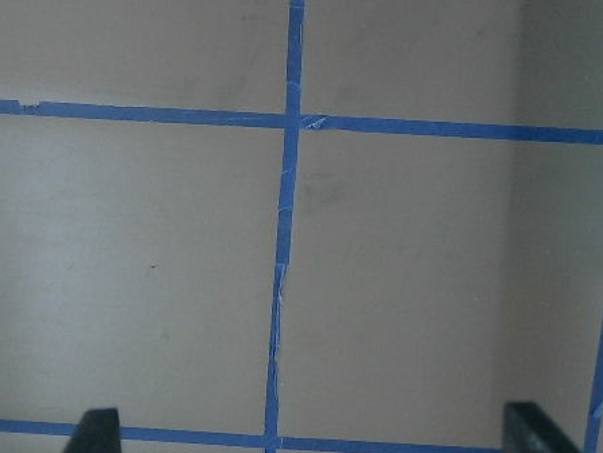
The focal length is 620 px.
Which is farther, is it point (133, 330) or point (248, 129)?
point (133, 330)

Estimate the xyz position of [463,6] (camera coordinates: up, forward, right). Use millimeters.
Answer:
(149, 420, 109)

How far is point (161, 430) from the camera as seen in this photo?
1.564 feet

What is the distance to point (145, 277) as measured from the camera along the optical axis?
0.451 metres

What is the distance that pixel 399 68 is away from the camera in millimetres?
427

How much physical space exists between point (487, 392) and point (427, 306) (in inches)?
3.20

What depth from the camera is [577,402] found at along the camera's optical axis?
484 millimetres

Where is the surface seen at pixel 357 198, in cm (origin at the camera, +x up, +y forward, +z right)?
(2.0, 44.5, 4.0)

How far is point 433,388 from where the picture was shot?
0.477m

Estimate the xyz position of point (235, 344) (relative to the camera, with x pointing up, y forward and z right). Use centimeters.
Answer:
(-8.6, 46.4, -4.8)

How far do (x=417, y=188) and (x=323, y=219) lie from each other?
0.069 m

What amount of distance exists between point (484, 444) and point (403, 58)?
292 mm

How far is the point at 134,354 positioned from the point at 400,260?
0.680 ft

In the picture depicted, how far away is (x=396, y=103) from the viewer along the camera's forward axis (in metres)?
0.432

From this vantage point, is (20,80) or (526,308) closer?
(20,80)

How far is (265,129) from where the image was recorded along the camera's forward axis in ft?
1.417

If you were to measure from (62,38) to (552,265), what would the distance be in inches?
14.94

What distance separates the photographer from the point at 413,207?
448mm

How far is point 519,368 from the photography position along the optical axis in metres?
0.476

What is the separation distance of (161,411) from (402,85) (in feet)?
0.973
